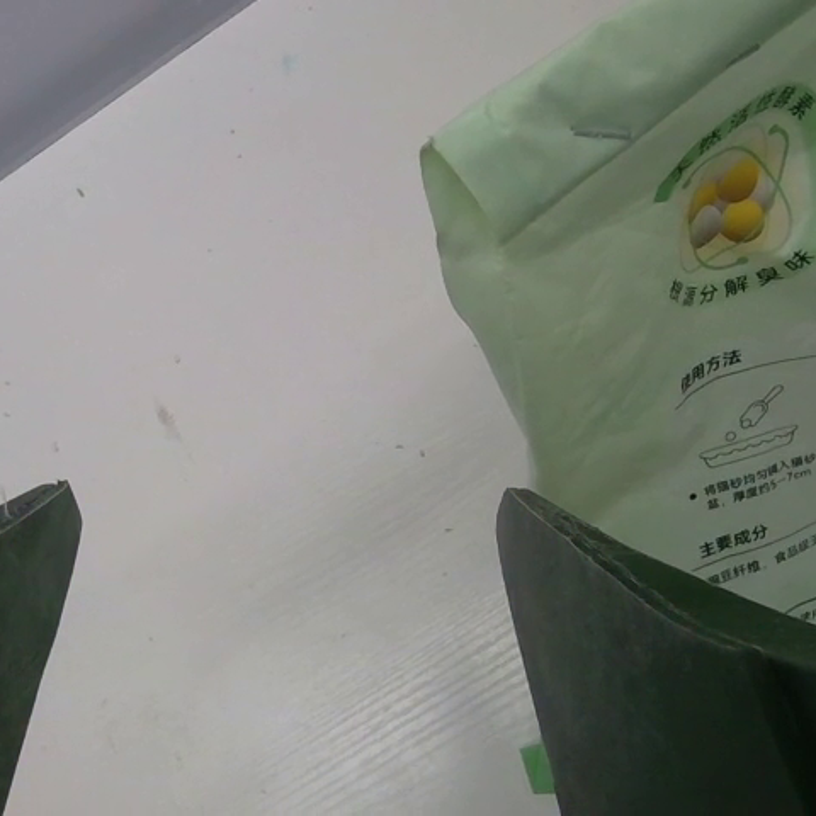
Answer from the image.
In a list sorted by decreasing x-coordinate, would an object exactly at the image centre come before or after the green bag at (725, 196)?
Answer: after
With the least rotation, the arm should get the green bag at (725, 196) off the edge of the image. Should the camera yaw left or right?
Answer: left
